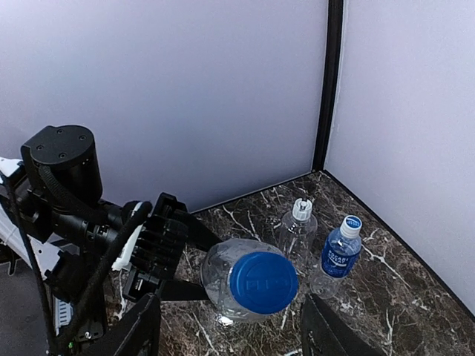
Q: Nudging the bottle @ x=340, y=254 sideways with fingers on its right side in the camera's view: toward the gripper or away from the gripper?
A: Toward the gripper
Q: To slide the blue cap @ x=263, y=278 toward the bottle @ x=340, y=254, which way do I push it, left or right, from the camera's view?
A: Right
Q: Which horizontal direction in the image must a gripper holding the blue cap @ x=263, y=278 go to deliver it to the white cap @ x=352, y=224, right or left?
A: Right
Q: By the rule that equal-sized things look smaller with distance, which of two equal-sized objects at these positions would seem largest, the bottle @ x=340, y=254 or the blue cap @ x=263, y=278?
A: The blue cap
Q: With the gripper at the image centre, which of its sides is more likely to bump the white cap @ x=352, y=224, left or right?
A: Right
